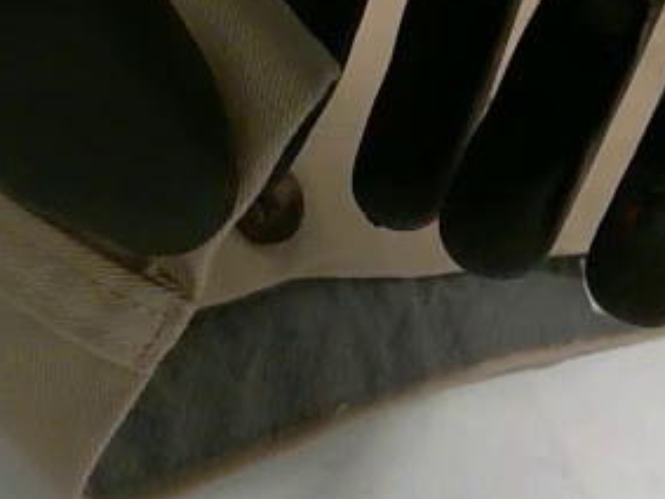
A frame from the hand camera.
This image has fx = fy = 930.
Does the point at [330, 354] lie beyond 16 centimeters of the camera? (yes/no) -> yes
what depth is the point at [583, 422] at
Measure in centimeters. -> 25.1 centimeters
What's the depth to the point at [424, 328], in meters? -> 0.232 meters
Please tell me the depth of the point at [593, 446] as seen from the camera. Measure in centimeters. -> 25.0 centimeters
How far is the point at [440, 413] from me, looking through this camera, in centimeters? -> 22.7 centimeters
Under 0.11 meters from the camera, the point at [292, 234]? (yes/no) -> no
